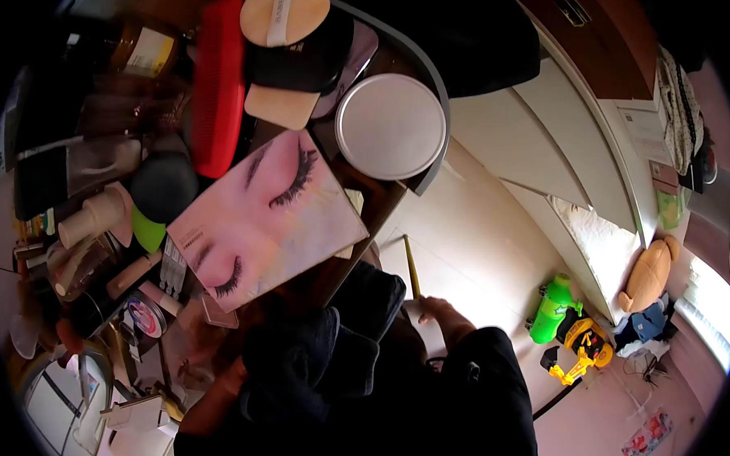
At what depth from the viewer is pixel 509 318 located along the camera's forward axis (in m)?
1.346

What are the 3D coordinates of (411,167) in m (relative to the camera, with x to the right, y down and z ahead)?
(0.035, -0.046, 0.188)

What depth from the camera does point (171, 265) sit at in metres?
0.223

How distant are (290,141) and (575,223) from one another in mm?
867

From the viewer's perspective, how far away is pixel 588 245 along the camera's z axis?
0.647 meters

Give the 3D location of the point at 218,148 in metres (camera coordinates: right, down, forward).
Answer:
(-0.121, -0.066, 0.176)

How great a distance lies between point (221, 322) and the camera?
0.822ft

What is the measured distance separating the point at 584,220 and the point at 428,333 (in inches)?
26.24

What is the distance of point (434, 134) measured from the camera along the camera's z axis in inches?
6.97

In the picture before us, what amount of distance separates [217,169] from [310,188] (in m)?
0.084

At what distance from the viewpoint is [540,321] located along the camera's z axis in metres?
1.159

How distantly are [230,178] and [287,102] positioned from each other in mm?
80

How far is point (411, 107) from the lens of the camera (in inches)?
6.58

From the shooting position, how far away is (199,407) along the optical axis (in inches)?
9.38

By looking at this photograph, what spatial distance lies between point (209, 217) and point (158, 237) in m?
0.069

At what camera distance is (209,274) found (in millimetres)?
213

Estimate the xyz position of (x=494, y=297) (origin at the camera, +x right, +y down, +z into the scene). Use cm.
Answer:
(76.4, 40.2, 130.4)
